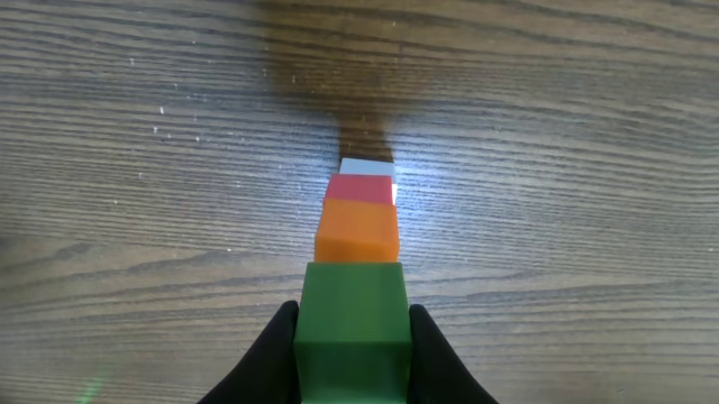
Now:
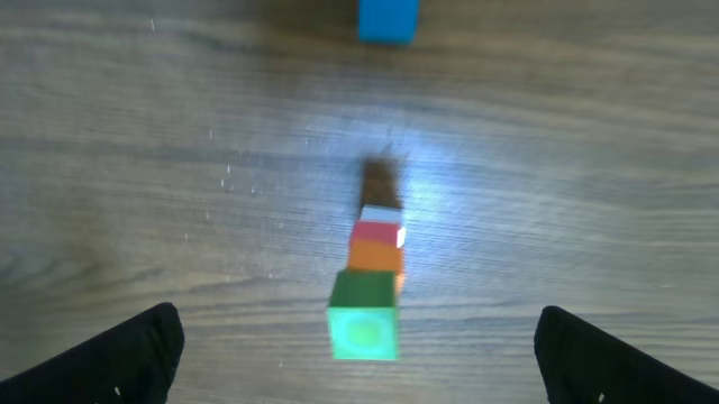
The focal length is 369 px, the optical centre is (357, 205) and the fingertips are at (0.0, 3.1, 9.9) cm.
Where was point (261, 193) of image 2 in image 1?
[208, 142]
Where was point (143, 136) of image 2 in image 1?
[37, 64]
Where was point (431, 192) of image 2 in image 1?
[433, 136]
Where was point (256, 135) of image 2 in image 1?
[196, 61]
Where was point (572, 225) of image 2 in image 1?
[607, 177]
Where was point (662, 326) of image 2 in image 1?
[701, 296]
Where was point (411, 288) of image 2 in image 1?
[406, 260]
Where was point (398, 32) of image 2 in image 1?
out of view
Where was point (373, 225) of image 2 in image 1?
[358, 178]
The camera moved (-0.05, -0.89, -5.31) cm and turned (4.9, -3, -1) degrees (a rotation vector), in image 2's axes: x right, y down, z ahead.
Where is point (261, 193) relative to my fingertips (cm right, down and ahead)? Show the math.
Same point in image 1: (208, 142)
Lens distortion: small
Corrected for the turn = (208, 142) rotated by (-4.9, 3, 1) degrees = (232, 173)
Shift in x = 232 - 261 = -29 px
Pixels from centre = 232 - 357 = -125 px
Depth = (focal length * move right - pixels from centre * move ahead) / shift = (369 * (-0.05) - (-125) * (-5.31)) / (-29) = (-18.45 - 663.75) / (-29) = -682.2 / (-29) = 23.5 cm
Right of the camera = (x - centre x) * depth / focal length = (261 - 357) * 23.5 / 369 = -6.1 cm
Down from the camera = (y - centre y) * depth / focal length = (193 - 205) * 23.5 / 369 = -0.8 cm
Offset = (right, down, depth) - fingertips = (-6.1, -0.8, 23.5) - (0.0, 3.1, 9.9) = (-6.1, -3.9, 13.6) cm
Between the fingers? no
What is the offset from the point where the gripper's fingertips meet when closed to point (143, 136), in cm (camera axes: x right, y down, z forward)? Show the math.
Same point in image 1: (37, 64)
Lens distortion: small
Corrected for the turn = (37, 64) rotated by (-4.9, 3, 1) degrees = (80, 99)
Shift in x = 80 - 143 = -63 px
Pixels from centre = 80 - 357 = -277 px
Depth = (focal length * move right - pixels from centre * move ahead) / shift = (369 * (-0.05) - (-277) * (-5.31)) / (-63) = (-18.45 - 1470.87) / (-63) = -1489.32 / (-63) = 23.6 cm
Right of the camera ~ -13.8 cm
Down from the camera ~ -4.5 cm
Offset = (right, down, depth) - fingertips = (-13.8, -4.5, 23.6) - (0.0, 3.1, 9.9) = (-13.8, -7.6, 13.7) cm
Between the fingers? no
